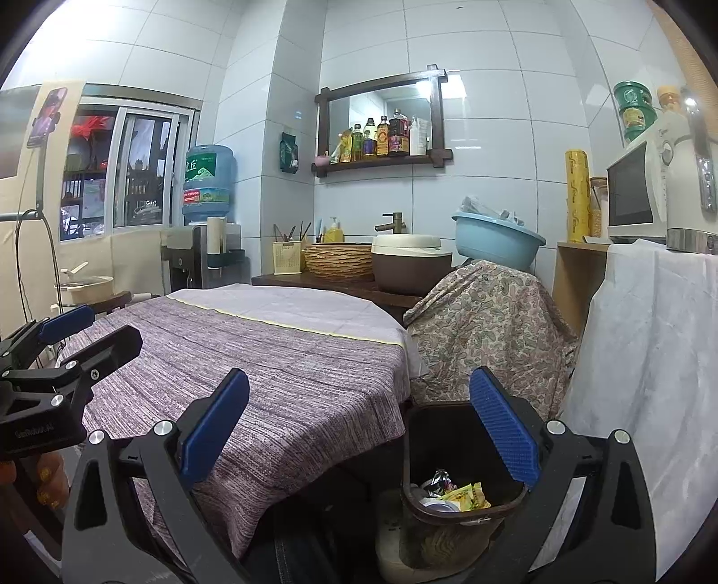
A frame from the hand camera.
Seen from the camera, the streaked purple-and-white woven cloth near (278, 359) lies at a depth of 420 millimetres.
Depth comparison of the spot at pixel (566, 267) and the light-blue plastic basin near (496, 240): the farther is the spot at pixel (566, 267).
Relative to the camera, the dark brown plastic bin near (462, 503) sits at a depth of 399 millimetres.
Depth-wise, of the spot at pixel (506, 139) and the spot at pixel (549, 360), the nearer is the spot at pixel (549, 360).
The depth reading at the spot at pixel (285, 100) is 1213 millimetres.
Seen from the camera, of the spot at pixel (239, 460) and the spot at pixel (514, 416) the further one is the spot at pixel (239, 460).
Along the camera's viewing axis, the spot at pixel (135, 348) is 113 millimetres out.
